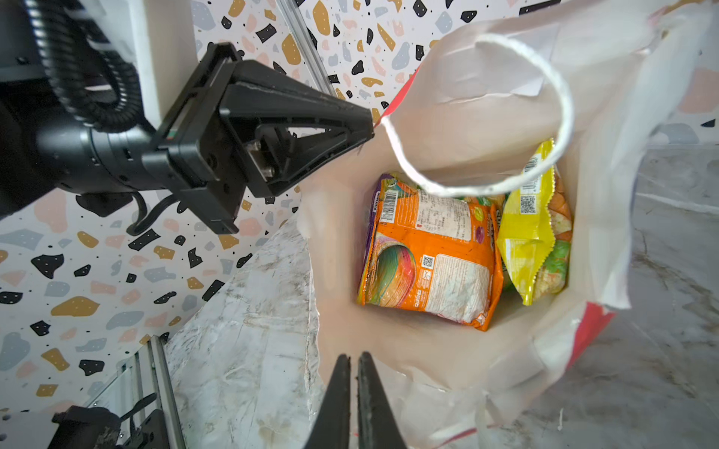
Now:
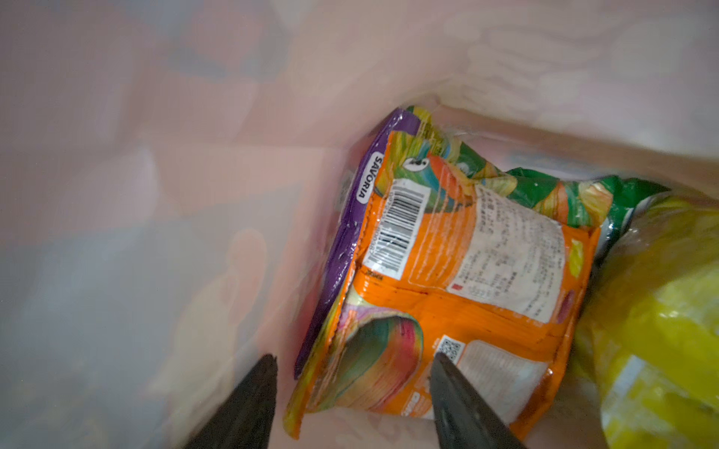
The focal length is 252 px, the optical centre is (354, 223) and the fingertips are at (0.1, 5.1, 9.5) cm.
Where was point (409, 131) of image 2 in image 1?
[388, 178]
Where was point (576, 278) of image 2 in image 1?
[480, 221]
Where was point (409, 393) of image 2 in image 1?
[416, 290]
